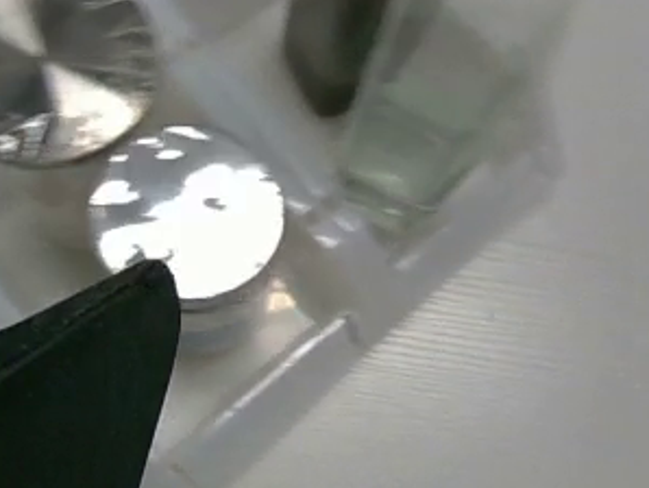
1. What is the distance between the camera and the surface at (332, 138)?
43.7 centimeters
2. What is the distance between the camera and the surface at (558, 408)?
42.0 centimeters
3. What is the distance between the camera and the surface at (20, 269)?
40.7 centimeters
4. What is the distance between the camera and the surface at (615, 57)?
46.7 centimeters
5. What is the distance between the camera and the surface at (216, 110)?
35.5 centimeters
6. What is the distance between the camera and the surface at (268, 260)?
26.7 centimeters
